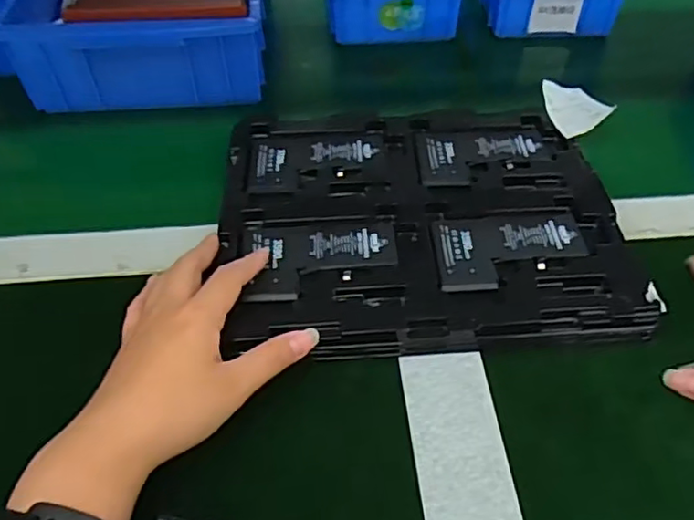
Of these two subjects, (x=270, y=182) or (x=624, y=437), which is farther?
(x=270, y=182)

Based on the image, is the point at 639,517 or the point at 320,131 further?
the point at 320,131

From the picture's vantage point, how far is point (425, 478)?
13.41 inches

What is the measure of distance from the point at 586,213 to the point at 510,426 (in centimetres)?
16.7

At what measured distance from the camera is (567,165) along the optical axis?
18.25 inches

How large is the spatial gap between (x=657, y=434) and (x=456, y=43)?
1.464 feet

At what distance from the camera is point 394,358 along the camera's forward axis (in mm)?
383

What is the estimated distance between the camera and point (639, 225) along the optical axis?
0.447 m

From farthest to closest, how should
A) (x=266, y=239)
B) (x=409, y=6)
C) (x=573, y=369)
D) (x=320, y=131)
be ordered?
(x=409, y=6) → (x=320, y=131) → (x=266, y=239) → (x=573, y=369)

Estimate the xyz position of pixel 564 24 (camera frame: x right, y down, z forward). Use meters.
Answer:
(0.217, -0.235, 0.602)

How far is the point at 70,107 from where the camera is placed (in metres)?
0.553

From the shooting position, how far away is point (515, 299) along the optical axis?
38.7cm

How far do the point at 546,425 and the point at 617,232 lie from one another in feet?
0.508

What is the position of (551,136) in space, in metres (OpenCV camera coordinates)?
(0.165, -0.100, 0.494)

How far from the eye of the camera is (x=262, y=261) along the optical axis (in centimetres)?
40.4

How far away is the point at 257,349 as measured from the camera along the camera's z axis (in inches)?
13.93

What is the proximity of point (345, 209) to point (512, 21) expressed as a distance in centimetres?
30.6

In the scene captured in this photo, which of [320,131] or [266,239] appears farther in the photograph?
[320,131]

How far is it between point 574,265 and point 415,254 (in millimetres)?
105

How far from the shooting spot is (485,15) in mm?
637

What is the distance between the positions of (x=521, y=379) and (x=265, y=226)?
0.642 ft

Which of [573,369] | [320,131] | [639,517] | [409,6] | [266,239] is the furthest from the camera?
[409,6]

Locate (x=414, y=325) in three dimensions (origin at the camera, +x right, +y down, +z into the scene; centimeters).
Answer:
(4.1, 3.9, 38.0)
